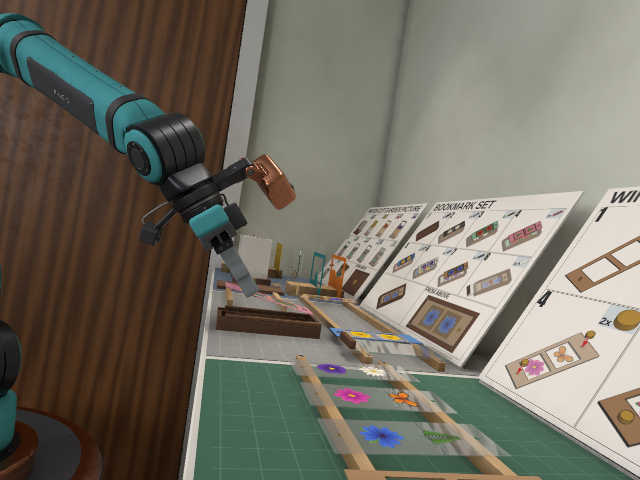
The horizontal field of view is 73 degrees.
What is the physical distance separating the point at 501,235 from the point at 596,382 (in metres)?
0.33

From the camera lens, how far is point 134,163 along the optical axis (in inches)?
22.86

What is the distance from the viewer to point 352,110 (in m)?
1.51

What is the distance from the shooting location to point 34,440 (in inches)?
31.92

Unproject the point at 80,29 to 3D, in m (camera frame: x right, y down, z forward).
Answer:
(-0.711, -0.625, 1.278)

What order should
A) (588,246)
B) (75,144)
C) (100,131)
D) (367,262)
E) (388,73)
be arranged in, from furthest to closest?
(388,73) > (75,144) > (367,262) > (100,131) > (588,246)

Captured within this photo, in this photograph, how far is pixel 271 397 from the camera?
0.39 metres

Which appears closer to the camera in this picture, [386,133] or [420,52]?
[420,52]

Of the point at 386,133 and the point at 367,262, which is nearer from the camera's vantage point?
the point at 367,262

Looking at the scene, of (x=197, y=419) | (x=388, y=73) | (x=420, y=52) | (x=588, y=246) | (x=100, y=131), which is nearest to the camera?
(x=197, y=419)

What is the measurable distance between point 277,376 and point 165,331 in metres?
1.04

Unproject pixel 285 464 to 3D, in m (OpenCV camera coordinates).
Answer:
(-0.022, 0.146, 0.280)

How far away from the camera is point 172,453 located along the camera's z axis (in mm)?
1395

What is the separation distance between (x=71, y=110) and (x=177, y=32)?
0.83 m

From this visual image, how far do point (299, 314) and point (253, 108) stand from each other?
37.52 inches

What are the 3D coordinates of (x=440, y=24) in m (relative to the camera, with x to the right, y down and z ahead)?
(0.354, -0.633, 1.264)

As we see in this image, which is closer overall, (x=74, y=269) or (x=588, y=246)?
(x=588, y=246)

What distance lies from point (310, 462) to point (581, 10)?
834mm

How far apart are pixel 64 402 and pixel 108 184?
679mm

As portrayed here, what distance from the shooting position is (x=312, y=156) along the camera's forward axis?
148.5 cm

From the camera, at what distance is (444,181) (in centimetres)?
111.0

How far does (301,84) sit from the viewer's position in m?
1.47

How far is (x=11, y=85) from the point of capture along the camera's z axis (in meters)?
1.25
